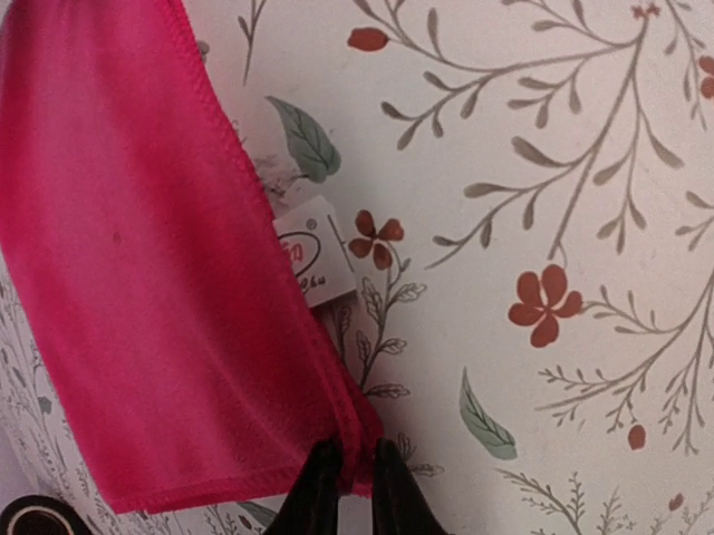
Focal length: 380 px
Prompt: To reach the towel at (199, 378), which way would the small white sewn-in tag need to slide across the image, right or left?
Response: left

Prompt: In the image, should the towel at (199, 378) move up or down to reach the small white sewn-in tag?
Response: up

Prompt: Does a 0.06 m forward stroke of the gripper leave the fingertips short of the small white sewn-in tag? (Y/N)
Response: N

